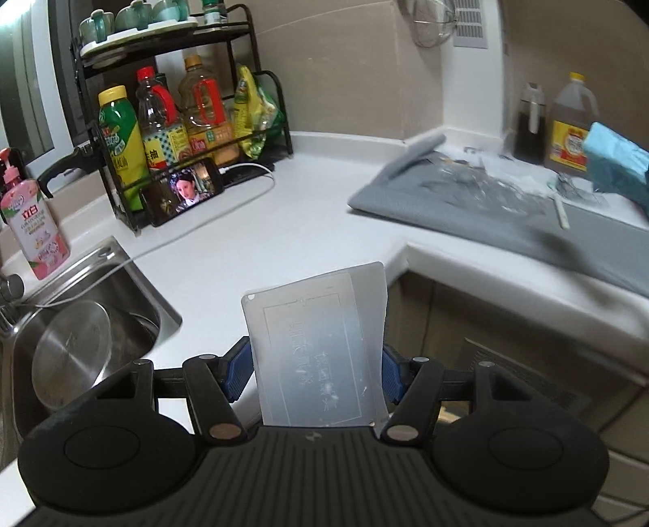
- Is the separation between the surface at (102,178) and the camera under 100 cm?
- Yes.
- Give me the range from the camera to the surface at (278,80).
- 60.7 cm, roughly.
- Distance of the surface at (482,240) from the lens?
- Looks like 32.4 cm.
- The surface at (149,286) or the surface at (231,162): which one is farther away from the camera?
- It's the surface at (231,162).
